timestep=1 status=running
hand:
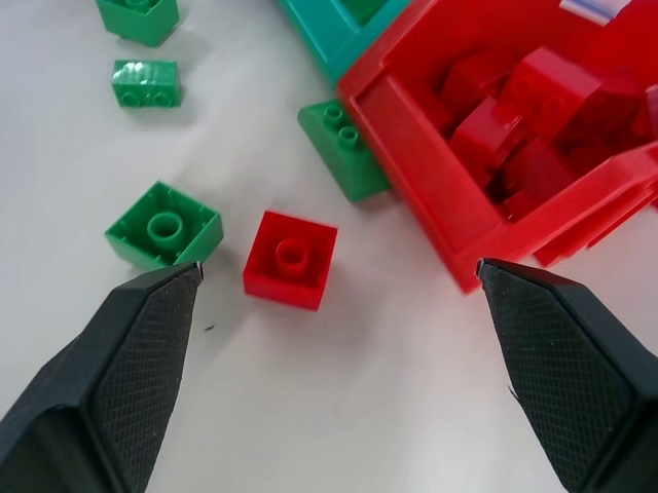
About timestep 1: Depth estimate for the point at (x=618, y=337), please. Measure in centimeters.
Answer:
6.4 centimetres.
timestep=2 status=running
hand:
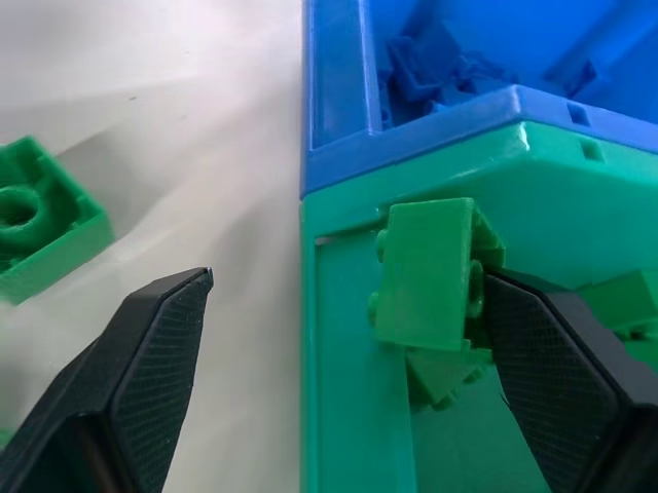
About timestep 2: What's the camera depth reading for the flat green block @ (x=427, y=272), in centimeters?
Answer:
8.6 centimetres from the camera.
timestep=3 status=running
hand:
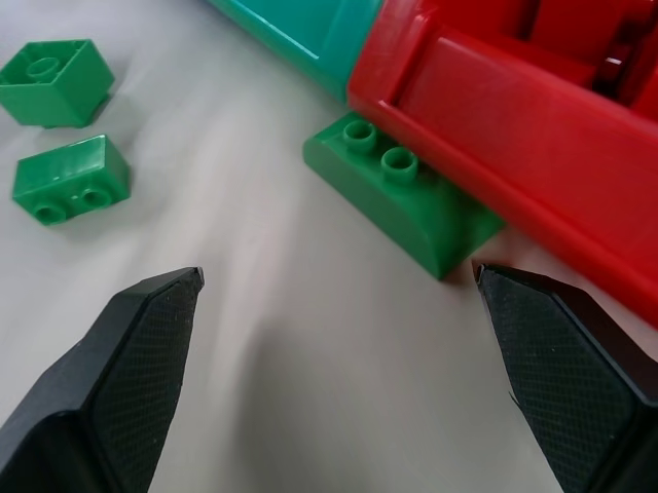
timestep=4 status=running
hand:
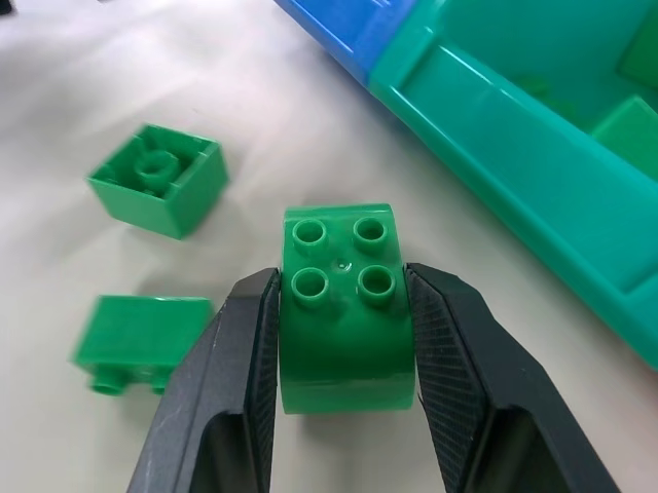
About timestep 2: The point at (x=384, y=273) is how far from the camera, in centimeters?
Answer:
The depth is 9.1 centimetres.
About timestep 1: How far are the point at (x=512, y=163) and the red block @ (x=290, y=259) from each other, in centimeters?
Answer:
Somewhere around 10.9 centimetres.
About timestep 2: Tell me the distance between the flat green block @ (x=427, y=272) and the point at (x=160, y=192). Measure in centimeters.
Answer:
11.2 centimetres or so.
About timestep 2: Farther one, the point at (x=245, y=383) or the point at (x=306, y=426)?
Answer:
The point at (x=245, y=383) lies farther out.
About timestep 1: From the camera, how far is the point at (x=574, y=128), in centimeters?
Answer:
Its depth is about 19.9 centimetres.
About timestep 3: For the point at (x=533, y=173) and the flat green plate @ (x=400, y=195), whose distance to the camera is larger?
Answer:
Looks like the flat green plate @ (x=400, y=195).
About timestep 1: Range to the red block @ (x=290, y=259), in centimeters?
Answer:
I'd say 16.4 centimetres.
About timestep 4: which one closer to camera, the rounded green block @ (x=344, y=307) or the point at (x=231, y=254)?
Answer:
The rounded green block @ (x=344, y=307), by the look of it.
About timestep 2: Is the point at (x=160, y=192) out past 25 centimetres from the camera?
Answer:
Nope.
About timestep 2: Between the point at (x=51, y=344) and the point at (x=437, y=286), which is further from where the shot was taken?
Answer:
The point at (x=51, y=344) lies farther out.
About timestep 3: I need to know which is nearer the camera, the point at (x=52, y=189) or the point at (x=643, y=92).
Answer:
The point at (x=643, y=92) is closer.
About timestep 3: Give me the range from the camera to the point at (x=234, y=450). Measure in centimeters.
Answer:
I'd say 9.6 centimetres.
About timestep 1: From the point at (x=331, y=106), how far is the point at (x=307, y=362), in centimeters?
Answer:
About 12.6 centimetres.
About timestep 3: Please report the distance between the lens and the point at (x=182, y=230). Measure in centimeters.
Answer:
Maybe 13.0 centimetres.
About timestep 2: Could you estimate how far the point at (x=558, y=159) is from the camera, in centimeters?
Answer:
Its depth is about 9.1 centimetres.
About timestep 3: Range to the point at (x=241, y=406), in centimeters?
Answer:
10.2 centimetres, roughly.
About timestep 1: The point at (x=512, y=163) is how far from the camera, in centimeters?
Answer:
The point at (x=512, y=163) sits about 18.3 centimetres away.
